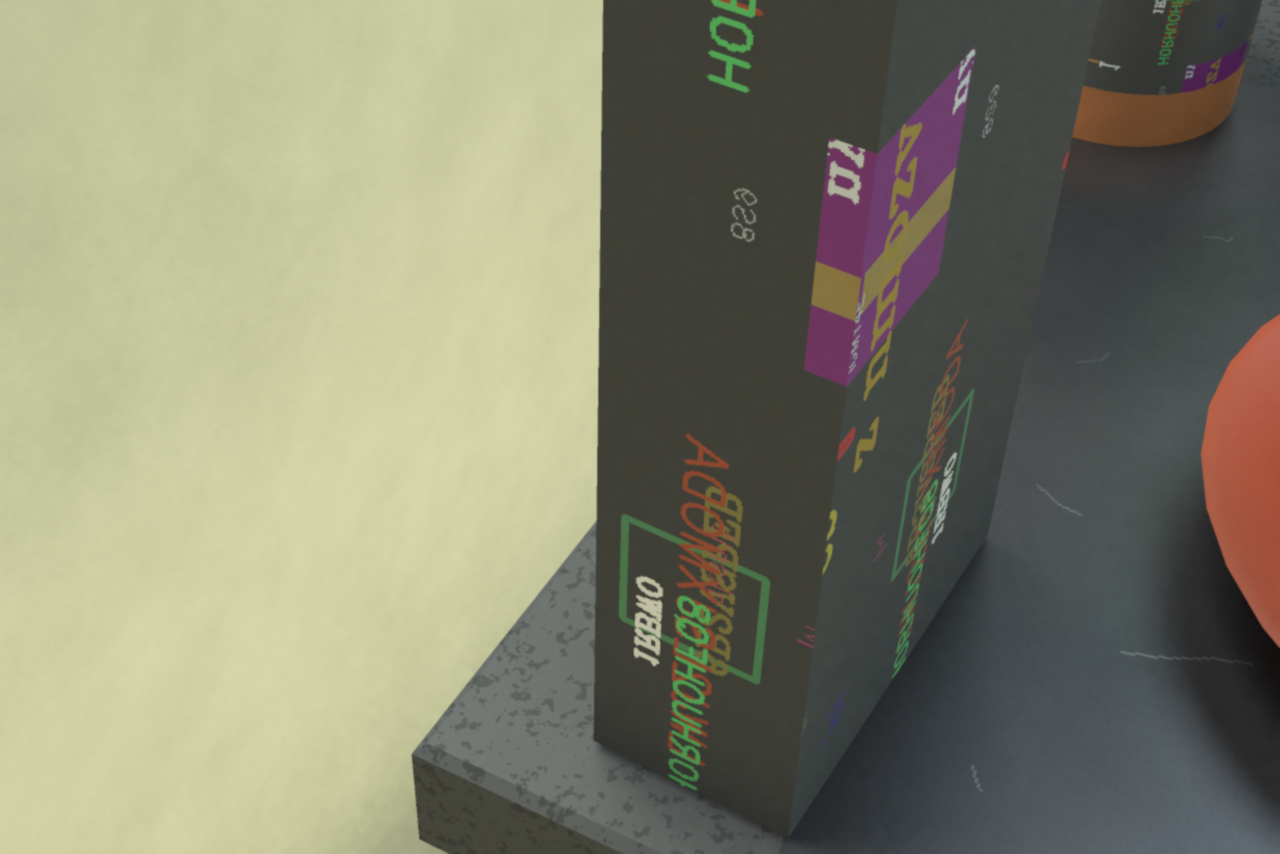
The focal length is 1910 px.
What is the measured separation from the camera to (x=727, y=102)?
231 millimetres

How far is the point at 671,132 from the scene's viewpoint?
0.784 feet

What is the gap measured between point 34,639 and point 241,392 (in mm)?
128

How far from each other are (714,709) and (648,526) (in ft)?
0.122

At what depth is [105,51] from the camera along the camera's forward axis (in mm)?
609

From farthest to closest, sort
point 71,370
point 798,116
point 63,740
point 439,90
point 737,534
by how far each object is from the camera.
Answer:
point 439,90, point 63,740, point 71,370, point 737,534, point 798,116

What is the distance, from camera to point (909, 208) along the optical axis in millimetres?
243

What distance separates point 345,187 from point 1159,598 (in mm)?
481

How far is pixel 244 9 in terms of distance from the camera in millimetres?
668

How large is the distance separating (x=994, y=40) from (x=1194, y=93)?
0.234 m

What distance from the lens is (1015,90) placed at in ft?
0.874

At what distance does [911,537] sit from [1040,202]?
0.058 m

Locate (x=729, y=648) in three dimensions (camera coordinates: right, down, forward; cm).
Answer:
(1.4, 3.4, 29.4)

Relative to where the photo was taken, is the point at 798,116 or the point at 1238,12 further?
the point at 1238,12

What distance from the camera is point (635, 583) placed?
0.297 meters

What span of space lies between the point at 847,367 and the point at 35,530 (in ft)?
1.580

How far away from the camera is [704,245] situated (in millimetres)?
247

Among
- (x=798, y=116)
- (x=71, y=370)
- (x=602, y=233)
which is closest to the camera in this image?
(x=798, y=116)

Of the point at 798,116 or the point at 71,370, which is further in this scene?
the point at 71,370

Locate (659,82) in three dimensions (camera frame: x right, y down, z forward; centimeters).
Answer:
(0.2, -4.3, 23.5)

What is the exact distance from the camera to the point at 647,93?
0.237m

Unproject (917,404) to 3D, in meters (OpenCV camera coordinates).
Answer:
(0.041, -0.003, 0.284)

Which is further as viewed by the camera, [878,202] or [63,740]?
[63,740]
